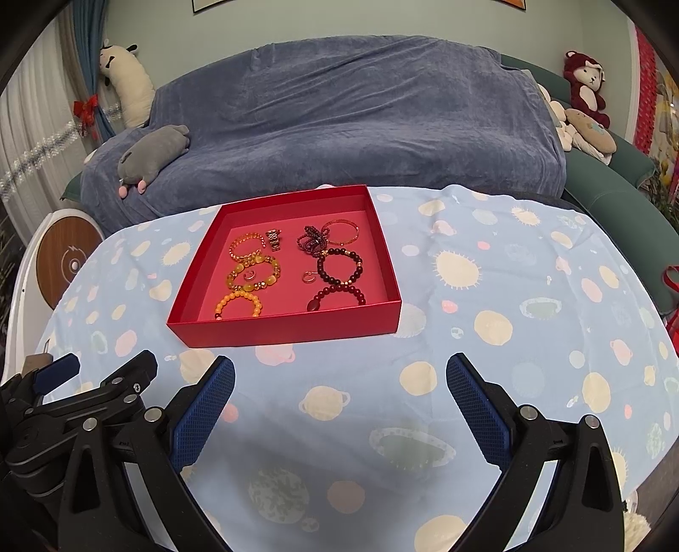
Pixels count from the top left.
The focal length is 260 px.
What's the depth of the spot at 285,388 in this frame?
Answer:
9 inches.
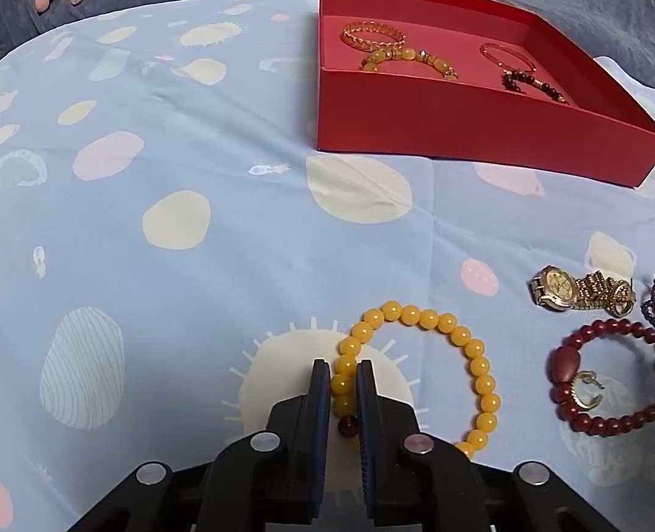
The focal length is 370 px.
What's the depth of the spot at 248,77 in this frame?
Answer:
9 inches.
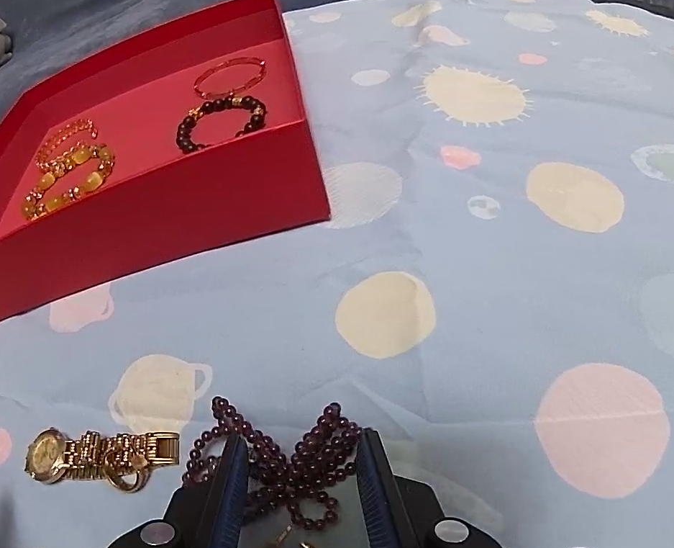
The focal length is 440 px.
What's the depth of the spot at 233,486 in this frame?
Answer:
4 inches.
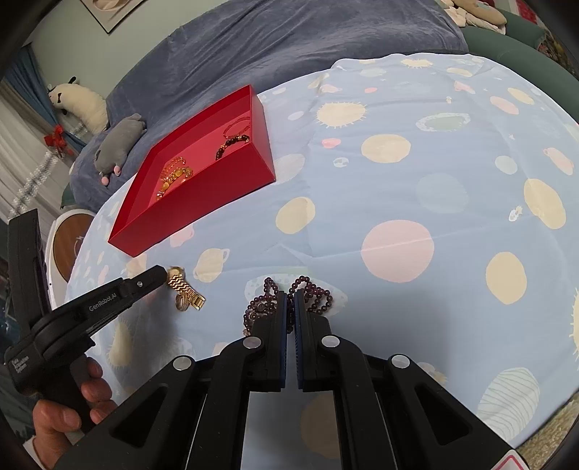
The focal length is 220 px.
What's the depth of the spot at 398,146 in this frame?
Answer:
7 inches.
